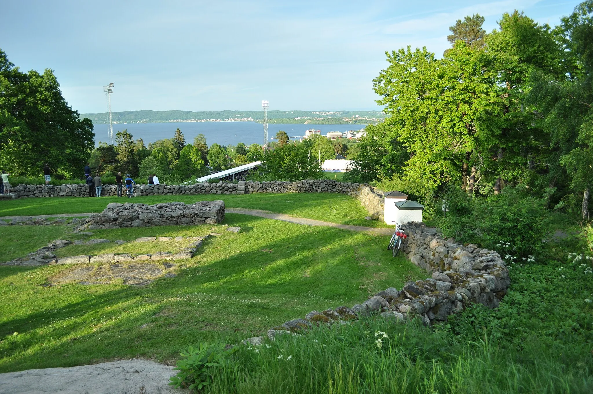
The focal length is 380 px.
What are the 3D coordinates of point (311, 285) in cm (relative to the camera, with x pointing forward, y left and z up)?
(996, -41, -232)

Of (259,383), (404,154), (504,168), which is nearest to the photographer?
(259,383)

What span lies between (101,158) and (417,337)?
79.1 m

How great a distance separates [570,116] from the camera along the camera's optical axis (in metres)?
16.4

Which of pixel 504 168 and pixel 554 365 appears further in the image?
pixel 504 168

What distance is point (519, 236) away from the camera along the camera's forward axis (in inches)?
362

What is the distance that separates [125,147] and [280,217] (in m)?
64.6

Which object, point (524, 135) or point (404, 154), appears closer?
point (524, 135)

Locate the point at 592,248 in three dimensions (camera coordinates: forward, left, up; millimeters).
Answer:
(8891, -6959, -1200)

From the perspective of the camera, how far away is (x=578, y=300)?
648cm

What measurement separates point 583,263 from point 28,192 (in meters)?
27.5

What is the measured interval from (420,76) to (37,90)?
3073cm

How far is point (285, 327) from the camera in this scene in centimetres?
530

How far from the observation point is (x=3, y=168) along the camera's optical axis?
29234 mm

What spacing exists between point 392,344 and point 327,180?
70.7 ft

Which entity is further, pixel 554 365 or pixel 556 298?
pixel 556 298

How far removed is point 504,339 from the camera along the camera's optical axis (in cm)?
536

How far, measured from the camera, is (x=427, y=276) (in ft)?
33.6

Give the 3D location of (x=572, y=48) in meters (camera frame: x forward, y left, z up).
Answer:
(18.09, -13.19, 7.08)

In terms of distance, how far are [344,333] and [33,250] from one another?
40.6ft

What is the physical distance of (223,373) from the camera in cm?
383

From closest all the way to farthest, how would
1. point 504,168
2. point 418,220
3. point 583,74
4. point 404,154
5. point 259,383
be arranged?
point 259,383 → point 418,220 → point 583,74 → point 504,168 → point 404,154

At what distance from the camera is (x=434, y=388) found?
12.0 ft
